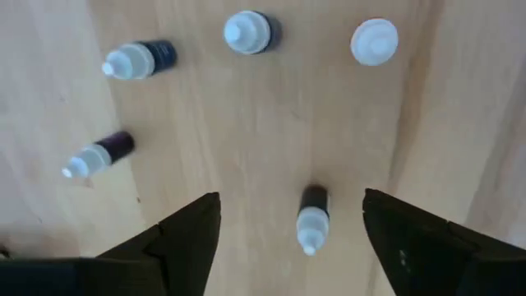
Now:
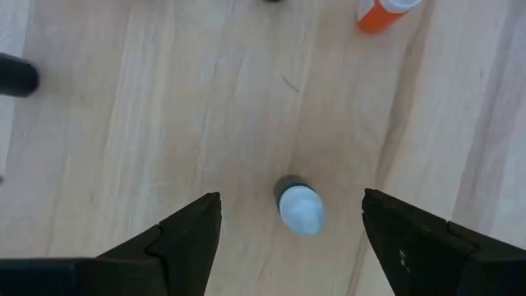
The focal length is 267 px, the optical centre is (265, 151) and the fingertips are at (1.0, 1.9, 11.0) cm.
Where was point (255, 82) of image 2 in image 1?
[269, 118]
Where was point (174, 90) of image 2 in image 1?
[214, 133]
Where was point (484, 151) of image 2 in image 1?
[508, 154]
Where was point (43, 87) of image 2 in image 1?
[138, 145]
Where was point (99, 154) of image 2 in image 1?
[182, 180]
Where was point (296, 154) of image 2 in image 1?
[314, 168]
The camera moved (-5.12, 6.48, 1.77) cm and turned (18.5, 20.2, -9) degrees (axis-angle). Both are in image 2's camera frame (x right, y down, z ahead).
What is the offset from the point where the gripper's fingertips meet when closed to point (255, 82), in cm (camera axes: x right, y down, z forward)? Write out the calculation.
Same point in image 1: (269, 118)
Lens distortion: small
Corrected for the turn = (269, 118) rotated by (-18.5, -20.2, 9) degrees = (169, 199)
Shift in y = 199 - 82 = 117 px
Pixels from centre = 199 - 151 = 48 px
Depth = (focal length * move down - pixels from centre * move ahead) / shift = (267 * 6.48 - 48 * 1.77) / 117 = (1730.16 - 84.96) / 117 = 1645.2 / 117 = 14.1 cm
Right of the camera = (x - centre x) * depth / focal length = (255 - 265) * 14.1 / 267 = -0.5 cm
Down from the camera = (y - centre y) * depth / focal length = (82 - 151) * 14.1 / 267 = -3.6 cm
From the fingertips = (right, down, depth) - fingertips = (-0.5, -3.6, 14.1) - (1.0, 1.9, 11.0) = (-1.5, -5.5, 3.1) cm
Between the fingers? no
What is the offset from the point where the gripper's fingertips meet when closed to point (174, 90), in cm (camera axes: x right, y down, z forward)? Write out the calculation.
Same point in image 1: (214, 133)
Lens distortion: small
Corrected for the turn = (214, 133) rotated by (-18.5, -20.2, 9) degrees = (98, 207)
Shift in y = 207 - 90 = 117 px
Pixels from centre = 207 - 151 = 56 px
Depth = (focal length * move down - pixels from centre * move ahead) / shift = (267 * 6.48 - 56 * 1.77) / 117 = (1730.16 - 99.12) / 117 = 1631.04 / 117 = 13.9 cm
Right of the camera = (x - centre x) * depth / focal length = (174 - 265) * 13.9 / 267 = -4.7 cm
Down from the camera = (y - centre y) * depth / focal length = (90 - 151) * 13.9 / 267 = -3.2 cm
From the fingertips = (right, down, depth) - fingertips = (-4.7, -3.2, 13.9) - (1.0, 1.9, 11.0) = (-5.7, -5.1, 2.9) cm
Between the fingers? no
